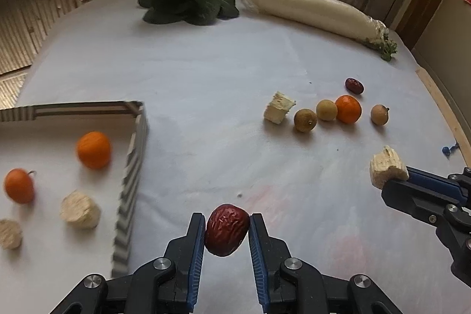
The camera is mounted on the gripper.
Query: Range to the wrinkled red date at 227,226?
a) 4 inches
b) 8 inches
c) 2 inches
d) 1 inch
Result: a
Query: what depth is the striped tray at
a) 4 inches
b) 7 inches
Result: b
